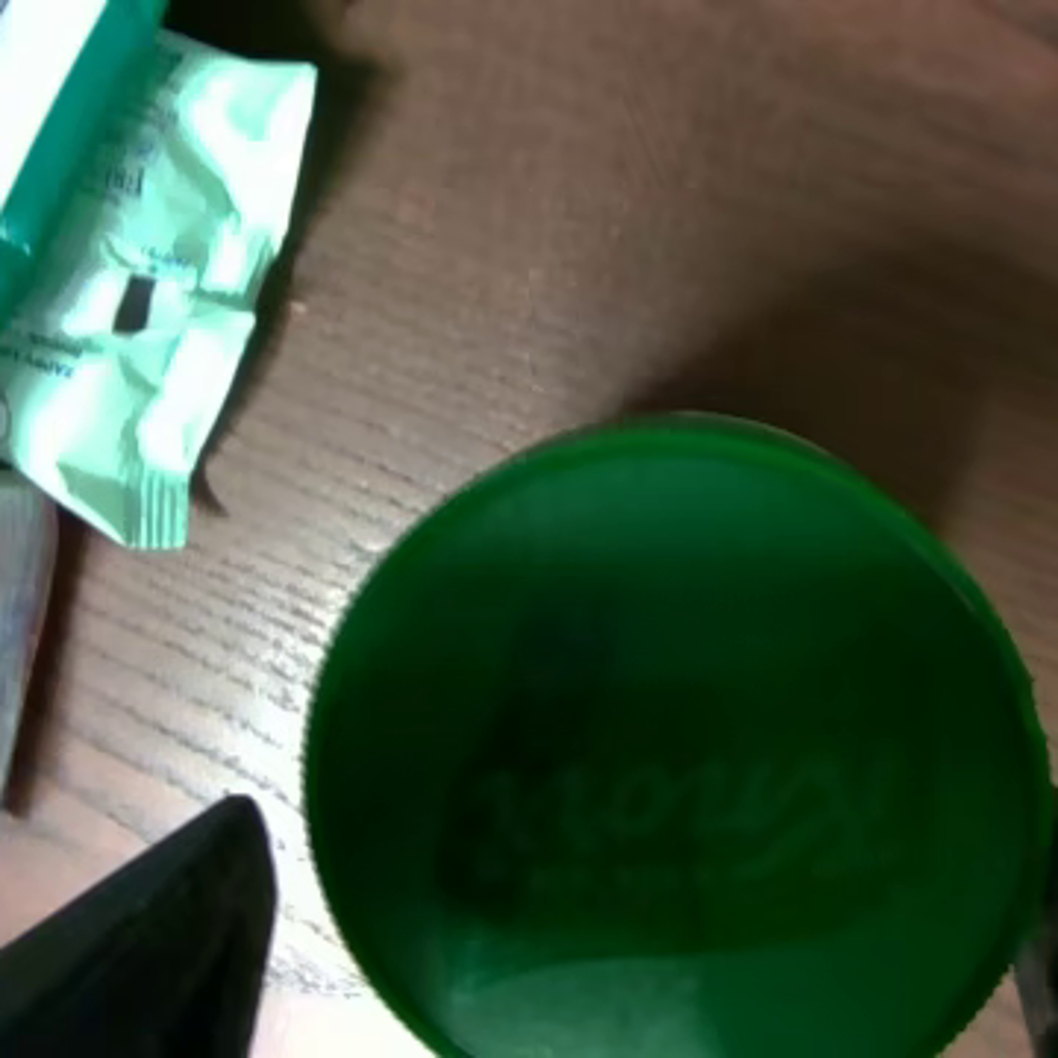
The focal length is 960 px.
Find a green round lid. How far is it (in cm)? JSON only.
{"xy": [677, 794], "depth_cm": 8.0}
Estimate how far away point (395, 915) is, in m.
0.082
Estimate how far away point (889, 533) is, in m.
0.074
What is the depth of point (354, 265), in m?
0.163
